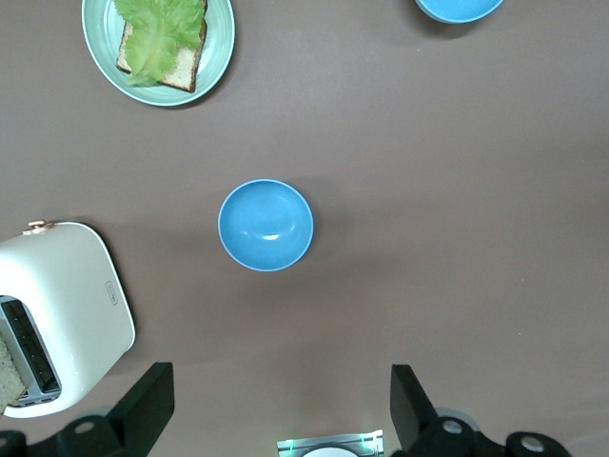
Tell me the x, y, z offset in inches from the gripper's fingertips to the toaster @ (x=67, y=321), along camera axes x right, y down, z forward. -11.4, 1.9, 11.5
